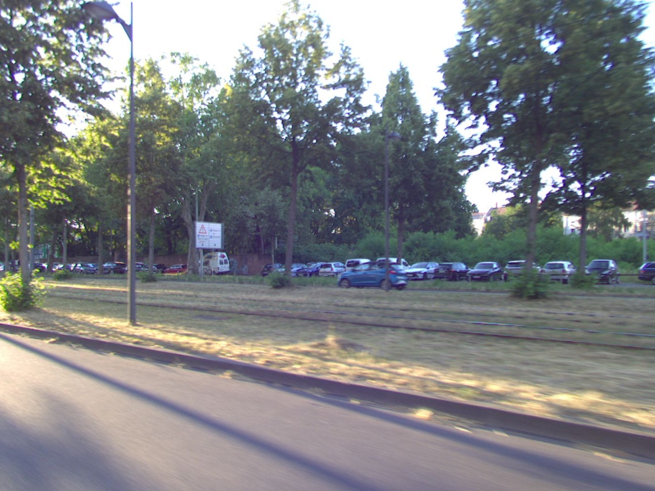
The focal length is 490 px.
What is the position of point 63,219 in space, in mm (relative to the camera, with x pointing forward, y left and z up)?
(32660, 18314, 1775)

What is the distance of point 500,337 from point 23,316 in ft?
34.3

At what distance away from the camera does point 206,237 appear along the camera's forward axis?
38.2 m

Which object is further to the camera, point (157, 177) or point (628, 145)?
point (157, 177)

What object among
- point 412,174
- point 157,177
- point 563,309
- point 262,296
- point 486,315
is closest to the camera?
point 486,315

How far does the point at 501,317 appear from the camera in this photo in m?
11.4

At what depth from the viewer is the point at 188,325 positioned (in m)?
9.89

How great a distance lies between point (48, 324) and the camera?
9.63 metres

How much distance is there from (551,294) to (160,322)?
11.5m

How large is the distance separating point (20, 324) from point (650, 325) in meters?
12.7

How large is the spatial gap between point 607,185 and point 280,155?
1571 cm

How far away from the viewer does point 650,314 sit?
1210 cm

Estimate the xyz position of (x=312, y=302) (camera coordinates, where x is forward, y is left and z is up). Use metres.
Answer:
(15.68, 0.50, -1.80)

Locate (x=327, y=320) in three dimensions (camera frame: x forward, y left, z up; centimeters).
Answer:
(1102, 2, -165)

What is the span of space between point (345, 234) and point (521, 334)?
6700cm

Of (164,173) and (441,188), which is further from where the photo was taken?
(441,188)

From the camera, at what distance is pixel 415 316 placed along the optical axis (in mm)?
11990

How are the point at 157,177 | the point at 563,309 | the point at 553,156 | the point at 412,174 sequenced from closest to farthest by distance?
1. the point at 563,309
2. the point at 553,156
3. the point at 157,177
4. the point at 412,174

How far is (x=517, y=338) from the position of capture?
8.35 m

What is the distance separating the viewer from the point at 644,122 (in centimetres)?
1373

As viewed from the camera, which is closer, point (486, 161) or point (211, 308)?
point (211, 308)

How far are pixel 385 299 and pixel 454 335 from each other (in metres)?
8.23

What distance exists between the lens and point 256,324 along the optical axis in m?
10.4
